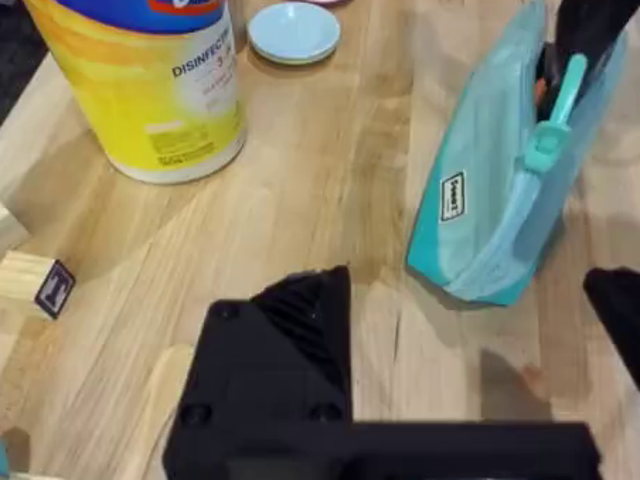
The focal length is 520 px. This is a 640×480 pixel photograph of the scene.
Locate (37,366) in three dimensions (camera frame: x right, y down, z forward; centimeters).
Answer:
(-16.5, 7.4, 31.3)

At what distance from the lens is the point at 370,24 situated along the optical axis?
0.482 meters

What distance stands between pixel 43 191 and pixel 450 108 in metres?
0.319

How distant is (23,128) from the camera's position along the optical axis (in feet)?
1.352

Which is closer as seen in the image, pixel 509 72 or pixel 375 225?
pixel 509 72

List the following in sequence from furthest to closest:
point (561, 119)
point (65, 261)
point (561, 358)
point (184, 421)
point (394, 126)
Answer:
point (394, 126) → point (65, 261) → point (561, 358) → point (561, 119) → point (184, 421)

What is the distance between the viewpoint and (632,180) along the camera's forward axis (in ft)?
1.268

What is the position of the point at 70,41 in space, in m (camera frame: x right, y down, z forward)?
(-0.132, -0.105, 0.283)

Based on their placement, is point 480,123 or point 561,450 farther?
point 480,123

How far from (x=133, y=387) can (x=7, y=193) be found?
0.589ft

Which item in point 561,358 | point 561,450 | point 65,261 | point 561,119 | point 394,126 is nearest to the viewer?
point 561,450

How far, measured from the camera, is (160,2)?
0.268 meters

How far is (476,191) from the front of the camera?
308 millimetres

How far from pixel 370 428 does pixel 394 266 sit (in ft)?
0.796

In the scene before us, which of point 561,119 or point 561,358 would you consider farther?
point 561,358

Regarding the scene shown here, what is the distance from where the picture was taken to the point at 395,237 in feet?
1.178

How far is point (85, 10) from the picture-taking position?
0.263 metres

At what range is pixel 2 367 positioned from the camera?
1.028 feet

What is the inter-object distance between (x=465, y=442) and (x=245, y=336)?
71mm

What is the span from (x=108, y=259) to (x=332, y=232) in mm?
150

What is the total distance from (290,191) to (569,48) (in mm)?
205

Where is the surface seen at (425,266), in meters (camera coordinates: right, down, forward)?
(0.067, 0.017, 0.324)

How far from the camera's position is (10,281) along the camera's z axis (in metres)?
0.311
